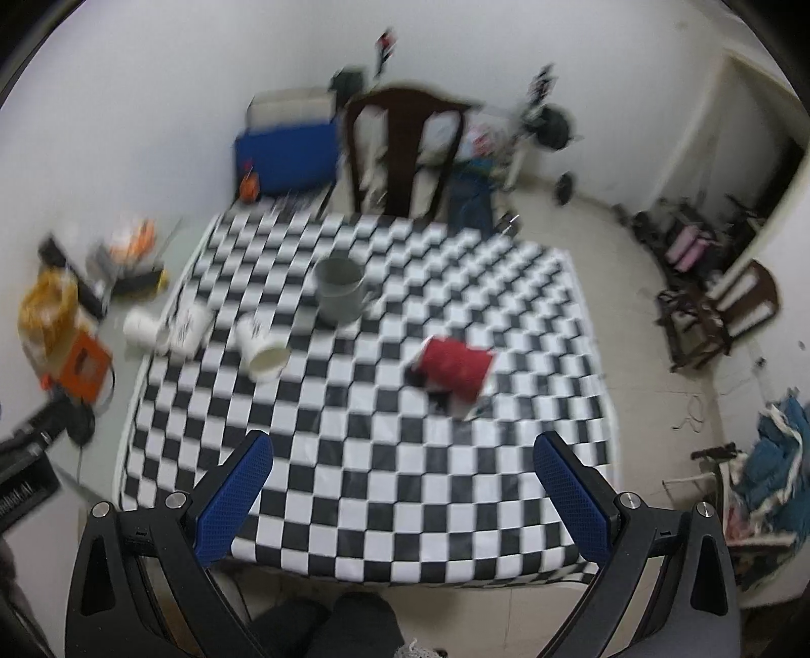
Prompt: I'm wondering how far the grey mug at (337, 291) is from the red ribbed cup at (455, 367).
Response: 20.5 centimetres or so.

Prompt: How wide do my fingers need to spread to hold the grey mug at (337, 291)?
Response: I'd put it at 9.1 centimetres.

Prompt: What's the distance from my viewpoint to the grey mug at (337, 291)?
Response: The depth is 45.2 centimetres.

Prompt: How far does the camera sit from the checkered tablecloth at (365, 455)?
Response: Maybe 43.4 centimetres.

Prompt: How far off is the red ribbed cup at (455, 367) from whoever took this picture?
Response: Close to 44.5 centimetres.

